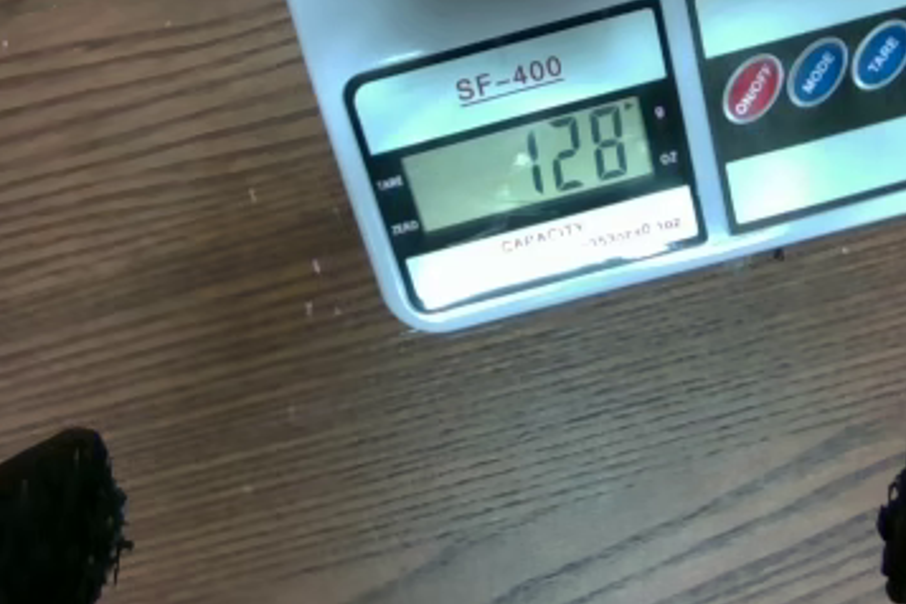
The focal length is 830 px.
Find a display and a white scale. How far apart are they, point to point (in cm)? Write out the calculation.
Display: pixel (579, 151), depth ≈ 17.9 cm
White scale: pixel (640, 97), depth ≈ 17.6 cm
Gap in the image plane ≈ 1.7 cm
Depth gap = 17.9 − 17.6 = 0.3 cm
Straight-line distance = √(gap in the image plane² + depth gap²) = √(1.7² + 0.3²) = 1.7 cm
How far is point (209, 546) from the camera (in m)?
0.21
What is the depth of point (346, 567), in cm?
21.5
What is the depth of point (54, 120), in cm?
19.2
